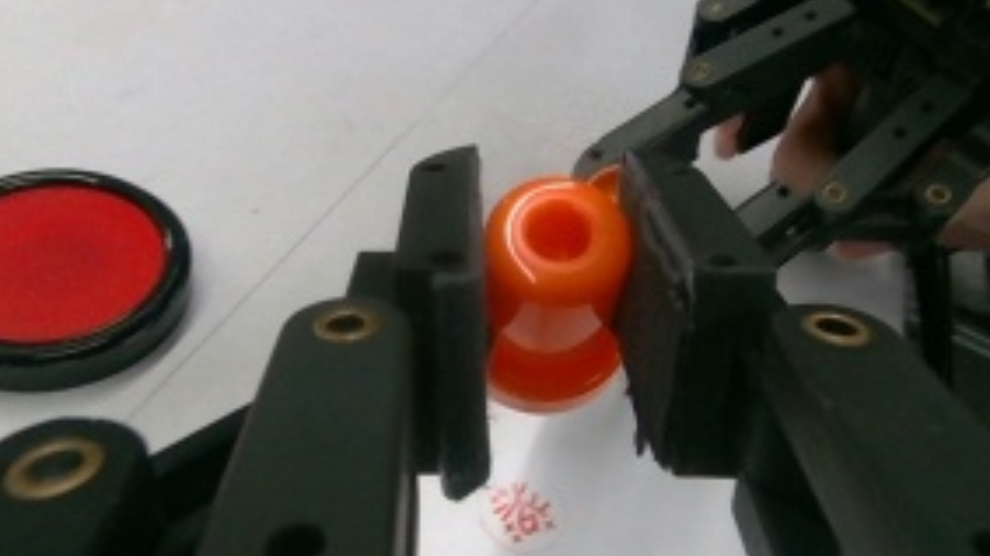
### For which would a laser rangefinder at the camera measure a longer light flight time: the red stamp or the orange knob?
The red stamp.

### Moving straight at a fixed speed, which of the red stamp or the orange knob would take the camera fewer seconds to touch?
The orange knob.

